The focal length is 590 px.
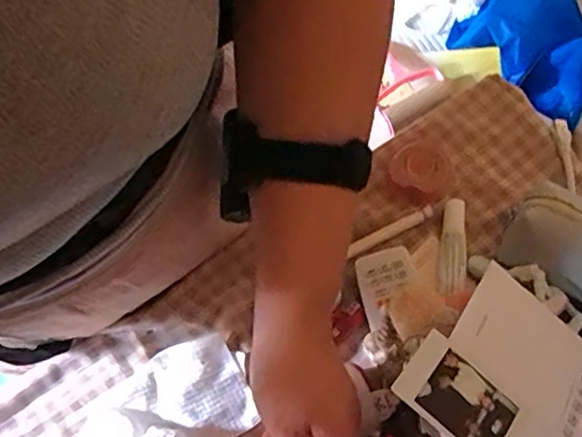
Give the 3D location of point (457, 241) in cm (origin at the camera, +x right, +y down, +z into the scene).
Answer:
(14.3, 2.1, 48.3)

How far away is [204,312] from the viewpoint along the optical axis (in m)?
0.479

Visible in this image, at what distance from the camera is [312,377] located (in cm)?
33.3

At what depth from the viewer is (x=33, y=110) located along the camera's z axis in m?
0.222

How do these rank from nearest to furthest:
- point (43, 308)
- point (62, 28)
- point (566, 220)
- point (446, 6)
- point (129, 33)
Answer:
1. point (62, 28)
2. point (129, 33)
3. point (43, 308)
4. point (566, 220)
5. point (446, 6)

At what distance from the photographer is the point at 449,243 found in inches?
19.11

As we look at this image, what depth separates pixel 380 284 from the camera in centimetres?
46.3

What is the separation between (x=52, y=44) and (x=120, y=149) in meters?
0.048

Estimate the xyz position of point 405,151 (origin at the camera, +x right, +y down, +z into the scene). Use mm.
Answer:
(101, -54, 509)

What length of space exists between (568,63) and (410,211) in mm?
504

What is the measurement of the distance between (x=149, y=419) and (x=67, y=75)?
0.304 m

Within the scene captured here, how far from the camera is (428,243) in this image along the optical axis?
0.491 m

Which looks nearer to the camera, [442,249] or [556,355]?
[556,355]

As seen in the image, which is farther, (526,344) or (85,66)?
(526,344)

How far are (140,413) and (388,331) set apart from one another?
0.200 meters

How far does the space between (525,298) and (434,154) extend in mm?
160

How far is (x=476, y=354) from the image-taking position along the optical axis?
0.357m

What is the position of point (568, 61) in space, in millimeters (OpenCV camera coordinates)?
(402, -222, 841)

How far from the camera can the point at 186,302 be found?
48.0cm

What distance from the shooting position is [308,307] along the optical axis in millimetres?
337

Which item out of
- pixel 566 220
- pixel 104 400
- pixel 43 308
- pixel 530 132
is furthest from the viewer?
pixel 530 132

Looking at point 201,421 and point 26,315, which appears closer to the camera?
point 26,315

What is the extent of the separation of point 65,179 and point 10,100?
0.038 metres
